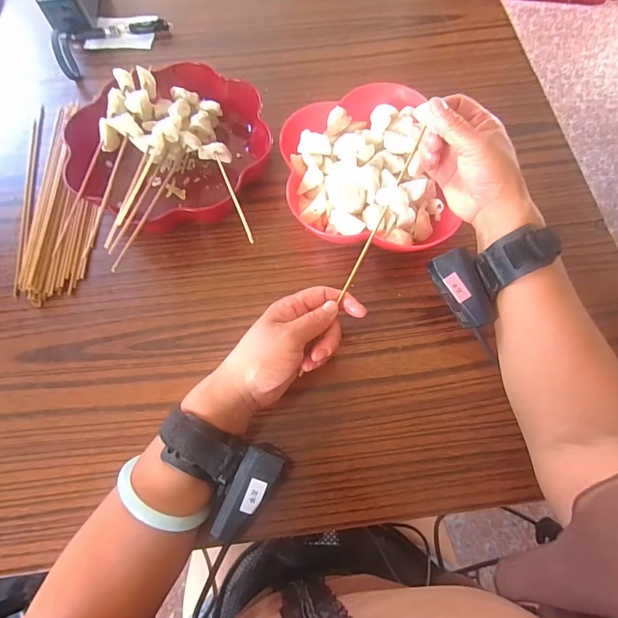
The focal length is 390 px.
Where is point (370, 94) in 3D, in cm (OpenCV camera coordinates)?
(6.8, -23.6, 43.4)

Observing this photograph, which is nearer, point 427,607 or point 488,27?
point 427,607

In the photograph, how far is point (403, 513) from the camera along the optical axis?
0.311 m

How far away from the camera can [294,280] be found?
1.283 feet

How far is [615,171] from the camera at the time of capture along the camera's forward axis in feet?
4.540

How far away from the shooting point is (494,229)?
32.8 centimetres

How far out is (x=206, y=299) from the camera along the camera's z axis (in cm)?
38.5

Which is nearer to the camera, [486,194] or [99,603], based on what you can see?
[99,603]

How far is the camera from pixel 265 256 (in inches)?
15.87

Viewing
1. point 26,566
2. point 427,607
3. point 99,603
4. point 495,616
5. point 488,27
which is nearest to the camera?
point 495,616

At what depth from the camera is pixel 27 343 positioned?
37.3 centimetres

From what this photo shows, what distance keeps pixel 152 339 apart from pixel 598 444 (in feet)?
1.201

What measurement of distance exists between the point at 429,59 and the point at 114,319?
496 mm

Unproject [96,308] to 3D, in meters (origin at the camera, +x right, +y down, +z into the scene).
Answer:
(-0.206, -0.001, 0.385)

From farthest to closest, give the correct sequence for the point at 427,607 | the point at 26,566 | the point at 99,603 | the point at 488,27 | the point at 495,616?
the point at 488,27
the point at 26,566
the point at 99,603
the point at 427,607
the point at 495,616

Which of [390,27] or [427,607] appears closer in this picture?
[427,607]

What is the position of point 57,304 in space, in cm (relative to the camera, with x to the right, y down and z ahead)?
(-24.6, -0.5, 38.9)

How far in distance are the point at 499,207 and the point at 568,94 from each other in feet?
5.521

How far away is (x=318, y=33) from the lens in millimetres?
537

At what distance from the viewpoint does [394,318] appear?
1.227 feet

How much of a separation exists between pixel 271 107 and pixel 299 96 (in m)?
0.043

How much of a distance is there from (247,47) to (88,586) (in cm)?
60.3

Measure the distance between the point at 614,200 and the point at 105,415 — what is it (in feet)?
5.426
